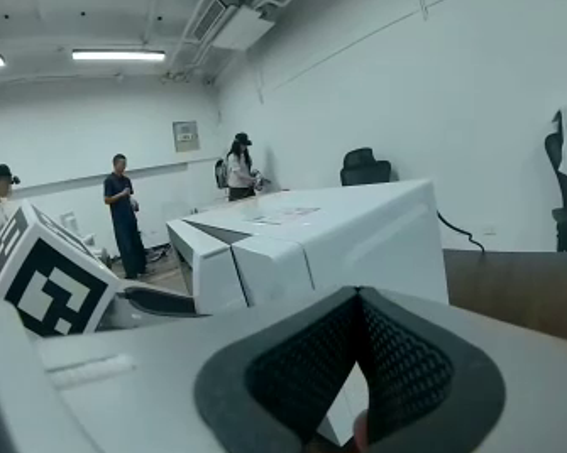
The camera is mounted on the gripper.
depth from camera for the spot at (286, 166)
Use feet. Digits only.
11.1
depth from camera for the spot at (171, 188)
Use feet. Digits only.
15.7
depth from camera for the spot at (286, 60)
Use feet. Digits only.
9.2
depth from camera for the spot at (540, 272)
Use feet. Digits only.
1.2
depth from camera for the spot at (452, 4)
Use feet. Digits only.
3.6
depth from camera for the spot at (412, 93)
Use feet. Digits only.
5.4
does the camera sit more than 26 feet from the spot at (173, 267)
Write 1 for yes and 0 for no.
0
